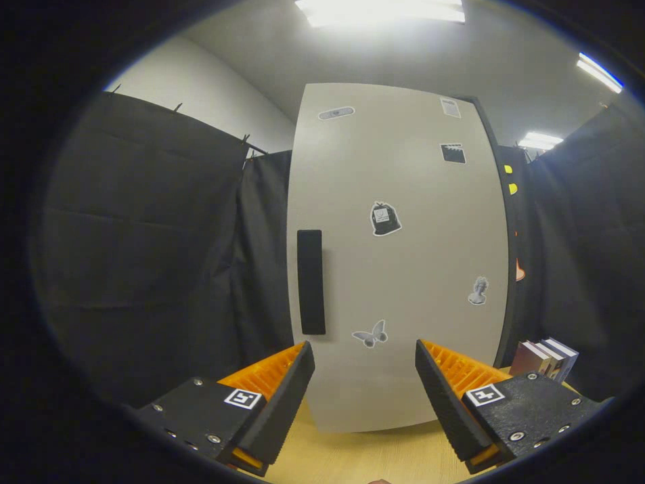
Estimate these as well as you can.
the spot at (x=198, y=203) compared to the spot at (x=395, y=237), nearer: the spot at (x=395, y=237)
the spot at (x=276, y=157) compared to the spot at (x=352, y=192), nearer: the spot at (x=352, y=192)
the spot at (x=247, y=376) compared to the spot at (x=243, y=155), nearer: the spot at (x=247, y=376)
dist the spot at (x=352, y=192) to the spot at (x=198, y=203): 33.2 inches
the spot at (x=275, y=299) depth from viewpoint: 37.7 inches
